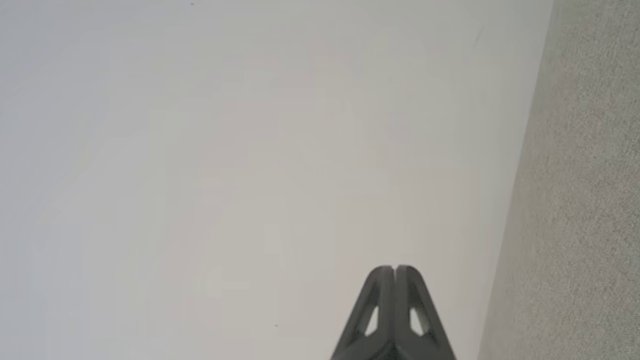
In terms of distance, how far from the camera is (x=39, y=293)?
685 millimetres

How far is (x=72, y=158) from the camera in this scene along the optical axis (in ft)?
1.987

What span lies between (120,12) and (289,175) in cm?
26.2

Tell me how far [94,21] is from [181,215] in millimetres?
245

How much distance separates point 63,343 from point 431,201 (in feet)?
2.022

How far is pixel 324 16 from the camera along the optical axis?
0.569 m

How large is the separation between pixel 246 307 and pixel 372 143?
0.306 metres

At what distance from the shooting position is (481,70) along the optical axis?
568mm

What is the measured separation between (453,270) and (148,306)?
0.472 m

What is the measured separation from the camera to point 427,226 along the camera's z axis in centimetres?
62.9

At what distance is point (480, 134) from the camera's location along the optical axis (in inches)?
23.60

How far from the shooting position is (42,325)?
2.321ft

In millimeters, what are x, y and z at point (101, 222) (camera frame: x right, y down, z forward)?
(-292, 60, 636)

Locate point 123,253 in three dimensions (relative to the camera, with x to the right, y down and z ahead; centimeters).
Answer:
(-27.3, 10.5, 65.1)

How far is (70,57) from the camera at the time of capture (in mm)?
568

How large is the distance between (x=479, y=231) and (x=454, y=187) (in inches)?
3.40

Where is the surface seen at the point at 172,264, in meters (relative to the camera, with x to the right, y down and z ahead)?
(-0.209, 0.122, 0.655)

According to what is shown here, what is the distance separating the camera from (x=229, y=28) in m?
0.579
